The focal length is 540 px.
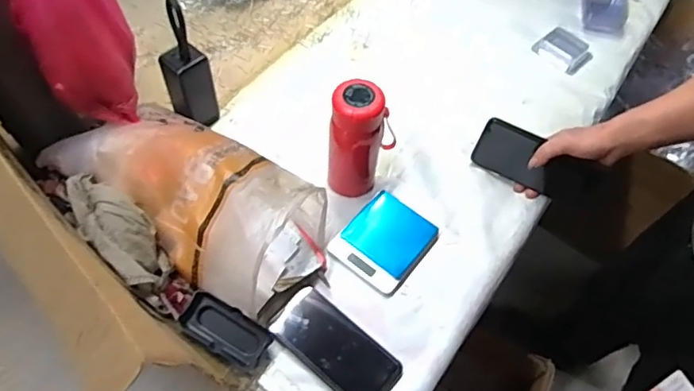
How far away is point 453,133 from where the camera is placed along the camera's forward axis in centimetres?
85.4

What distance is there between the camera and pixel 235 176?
0.64 meters

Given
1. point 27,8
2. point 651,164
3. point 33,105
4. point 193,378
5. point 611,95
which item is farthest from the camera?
point 651,164

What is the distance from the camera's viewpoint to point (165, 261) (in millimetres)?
677

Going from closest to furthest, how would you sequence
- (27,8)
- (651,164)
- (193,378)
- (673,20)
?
(27,8)
(193,378)
(651,164)
(673,20)

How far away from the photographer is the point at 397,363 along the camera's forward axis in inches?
25.56

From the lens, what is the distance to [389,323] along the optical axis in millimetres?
680

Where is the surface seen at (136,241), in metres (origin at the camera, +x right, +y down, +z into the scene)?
(-0.246, 0.055, 0.632)

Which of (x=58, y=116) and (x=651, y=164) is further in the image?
(x=651, y=164)

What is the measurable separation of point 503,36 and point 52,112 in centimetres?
76.6

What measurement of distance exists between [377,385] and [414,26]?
2.150 ft

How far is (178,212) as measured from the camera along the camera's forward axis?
0.66 metres

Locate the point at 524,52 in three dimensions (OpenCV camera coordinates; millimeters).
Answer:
(322, -259, 977)

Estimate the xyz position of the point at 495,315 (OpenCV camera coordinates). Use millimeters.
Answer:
(360, 292, 1308)

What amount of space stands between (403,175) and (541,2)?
50.1cm

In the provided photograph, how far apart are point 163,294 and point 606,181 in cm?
106.8

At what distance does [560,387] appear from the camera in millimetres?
1395

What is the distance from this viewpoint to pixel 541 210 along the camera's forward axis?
2.638 feet

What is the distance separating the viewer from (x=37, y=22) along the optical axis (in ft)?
1.91

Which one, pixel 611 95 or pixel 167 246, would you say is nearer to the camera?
pixel 167 246

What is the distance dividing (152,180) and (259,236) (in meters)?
0.17

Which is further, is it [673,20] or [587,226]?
[673,20]

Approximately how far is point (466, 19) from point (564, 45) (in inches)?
7.29
